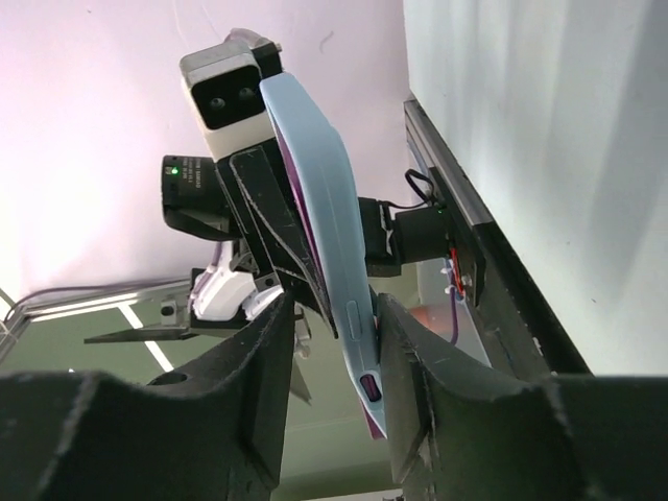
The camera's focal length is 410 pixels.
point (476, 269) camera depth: 390 mm
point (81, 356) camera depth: 1053 mm
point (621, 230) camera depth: 175 mm
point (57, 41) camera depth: 597 mm
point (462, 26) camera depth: 334 mm
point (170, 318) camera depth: 922 mm
